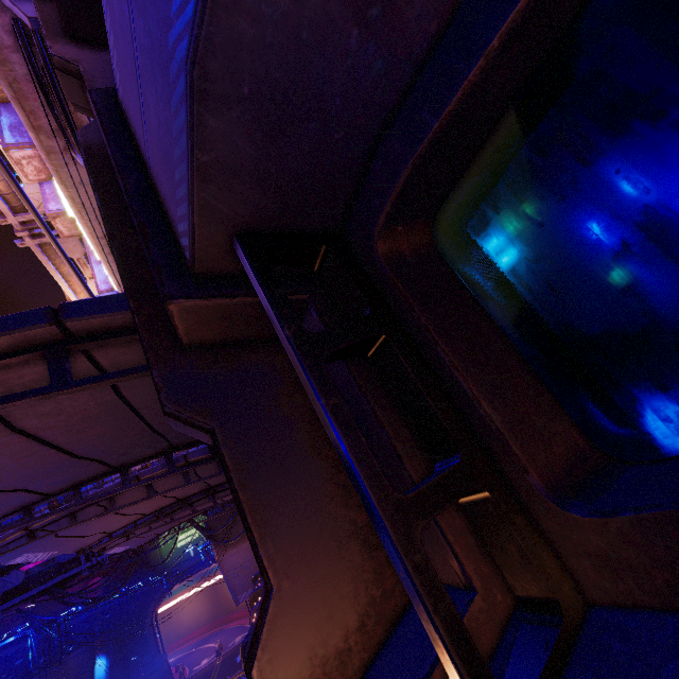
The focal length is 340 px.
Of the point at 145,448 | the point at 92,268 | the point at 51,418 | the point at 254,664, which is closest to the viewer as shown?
the point at 254,664

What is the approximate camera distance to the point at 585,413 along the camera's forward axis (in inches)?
40.7

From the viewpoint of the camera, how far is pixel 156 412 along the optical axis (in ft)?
13.6

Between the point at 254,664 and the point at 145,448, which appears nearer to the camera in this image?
the point at 254,664

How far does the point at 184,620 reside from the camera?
7238cm

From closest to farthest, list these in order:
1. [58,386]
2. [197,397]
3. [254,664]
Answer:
[254,664], [197,397], [58,386]

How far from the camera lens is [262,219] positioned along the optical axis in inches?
48.6

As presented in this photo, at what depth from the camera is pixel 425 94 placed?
948 millimetres

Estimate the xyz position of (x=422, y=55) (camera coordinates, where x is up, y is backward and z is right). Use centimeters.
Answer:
(77, -92, 23)

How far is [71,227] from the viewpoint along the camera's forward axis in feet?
24.0

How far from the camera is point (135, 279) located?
1738 mm

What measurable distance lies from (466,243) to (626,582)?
1.03 meters

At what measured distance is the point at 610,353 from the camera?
94 centimetres

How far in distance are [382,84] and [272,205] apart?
496 millimetres

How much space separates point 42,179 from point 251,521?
813cm

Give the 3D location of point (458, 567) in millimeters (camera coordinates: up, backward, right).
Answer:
(-734, -1096, 385)

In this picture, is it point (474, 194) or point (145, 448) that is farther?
point (145, 448)

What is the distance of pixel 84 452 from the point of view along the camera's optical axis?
4.27m

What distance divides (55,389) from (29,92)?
4.43 m

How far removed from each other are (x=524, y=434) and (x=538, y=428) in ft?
0.19

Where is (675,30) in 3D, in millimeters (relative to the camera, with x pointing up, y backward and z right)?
(669, -734, 726)

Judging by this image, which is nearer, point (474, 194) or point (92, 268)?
point (474, 194)

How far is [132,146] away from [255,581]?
15975mm
